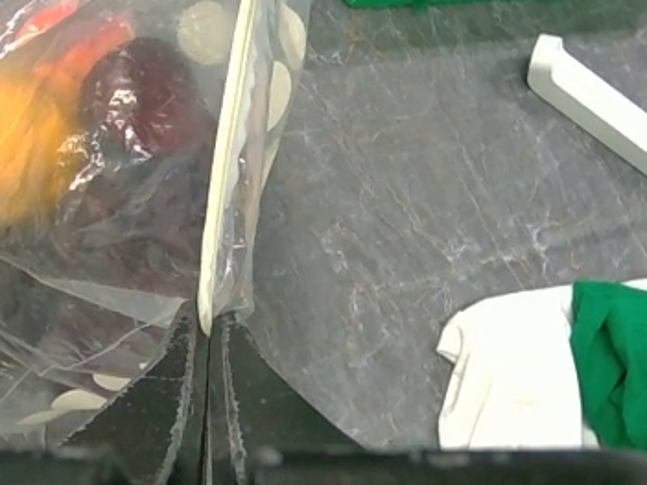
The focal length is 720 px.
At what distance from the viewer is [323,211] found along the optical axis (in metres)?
0.427

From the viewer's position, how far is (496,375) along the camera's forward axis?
43.7cm

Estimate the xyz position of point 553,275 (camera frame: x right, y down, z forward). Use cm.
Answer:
(15.0, 2.2, 50.1)

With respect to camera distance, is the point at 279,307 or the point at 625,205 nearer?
the point at 279,307

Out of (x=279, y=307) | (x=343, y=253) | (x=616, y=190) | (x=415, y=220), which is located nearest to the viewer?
(x=279, y=307)

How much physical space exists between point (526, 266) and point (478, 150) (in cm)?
8.2

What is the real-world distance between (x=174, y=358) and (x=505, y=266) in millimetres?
397

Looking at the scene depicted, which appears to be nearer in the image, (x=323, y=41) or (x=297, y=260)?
(x=297, y=260)

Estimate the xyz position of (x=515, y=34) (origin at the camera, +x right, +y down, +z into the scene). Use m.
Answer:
(0.137, -0.151, 0.540)

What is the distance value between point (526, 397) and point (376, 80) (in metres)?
0.212

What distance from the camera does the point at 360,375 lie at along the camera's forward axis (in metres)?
0.413

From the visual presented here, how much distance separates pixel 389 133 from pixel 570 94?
146 millimetres

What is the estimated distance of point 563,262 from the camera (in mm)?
508

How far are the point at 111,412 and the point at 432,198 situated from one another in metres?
0.393

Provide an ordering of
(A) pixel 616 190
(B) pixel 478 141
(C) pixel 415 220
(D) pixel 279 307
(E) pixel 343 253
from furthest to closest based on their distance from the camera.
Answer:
(A) pixel 616 190, (B) pixel 478 141, (C) pixel 415 220, (E) pixel 343 253, (D) pixel 279 307

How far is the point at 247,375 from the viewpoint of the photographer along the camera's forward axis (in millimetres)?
104

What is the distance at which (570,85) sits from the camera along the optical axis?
522 millimetres

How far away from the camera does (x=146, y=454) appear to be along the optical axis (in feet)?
0.250

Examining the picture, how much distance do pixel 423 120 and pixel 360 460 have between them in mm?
457

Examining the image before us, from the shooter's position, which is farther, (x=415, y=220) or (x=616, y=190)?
(x=616, y=190)

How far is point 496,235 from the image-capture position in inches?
19.11

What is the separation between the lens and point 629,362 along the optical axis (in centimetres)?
45.8

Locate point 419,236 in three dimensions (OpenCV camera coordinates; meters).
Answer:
(0.057, -0.004, 0.456)
